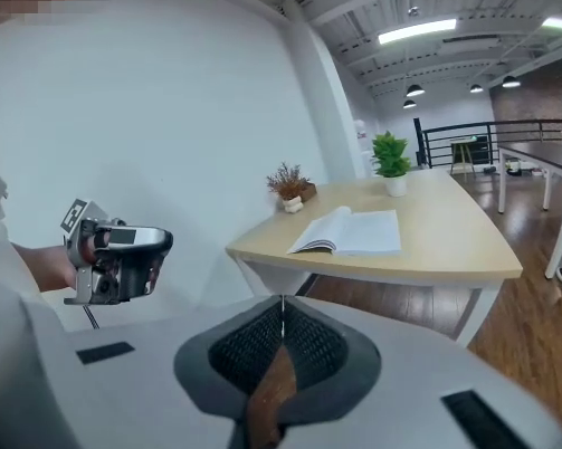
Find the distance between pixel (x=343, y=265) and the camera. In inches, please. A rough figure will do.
About 17 inches.
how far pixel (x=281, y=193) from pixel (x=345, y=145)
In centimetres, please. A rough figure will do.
Straight line: 115 centimetres.
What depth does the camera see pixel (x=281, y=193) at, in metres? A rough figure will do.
Looks like 0.91 metres.
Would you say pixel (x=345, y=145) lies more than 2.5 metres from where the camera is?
no
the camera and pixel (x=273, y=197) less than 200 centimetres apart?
yes
